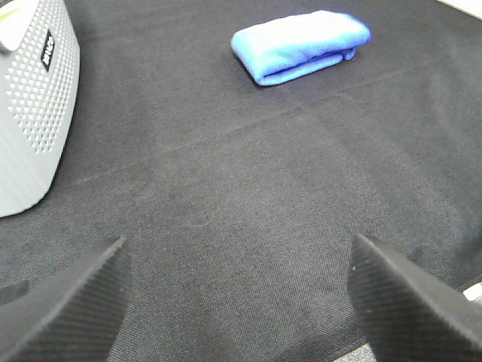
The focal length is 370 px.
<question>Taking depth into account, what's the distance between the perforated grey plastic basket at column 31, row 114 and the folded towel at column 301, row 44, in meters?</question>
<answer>0.354 meters</answer>
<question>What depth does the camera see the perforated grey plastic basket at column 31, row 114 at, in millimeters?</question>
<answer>387 millimeters</answer>
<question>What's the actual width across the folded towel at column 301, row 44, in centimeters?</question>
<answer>9.2 centimeters</answer>
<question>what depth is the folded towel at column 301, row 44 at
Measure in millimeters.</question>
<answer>528 millimeters</answer>
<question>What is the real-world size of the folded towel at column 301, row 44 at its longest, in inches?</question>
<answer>7.4 inches</answer>
